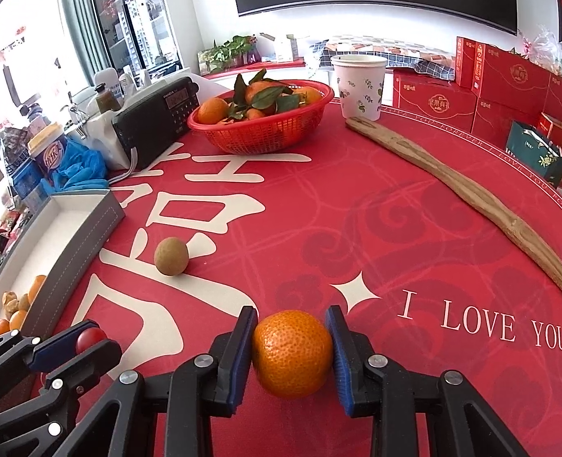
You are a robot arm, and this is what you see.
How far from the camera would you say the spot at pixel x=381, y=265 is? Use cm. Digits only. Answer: 14.9
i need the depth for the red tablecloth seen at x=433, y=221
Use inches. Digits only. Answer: 6.6
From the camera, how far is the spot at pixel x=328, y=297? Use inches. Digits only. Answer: 5.6
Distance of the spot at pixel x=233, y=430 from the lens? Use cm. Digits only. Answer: 9.6
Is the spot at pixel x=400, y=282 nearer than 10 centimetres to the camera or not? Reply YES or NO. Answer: NO
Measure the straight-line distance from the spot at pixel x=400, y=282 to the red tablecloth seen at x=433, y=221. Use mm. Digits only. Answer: 64
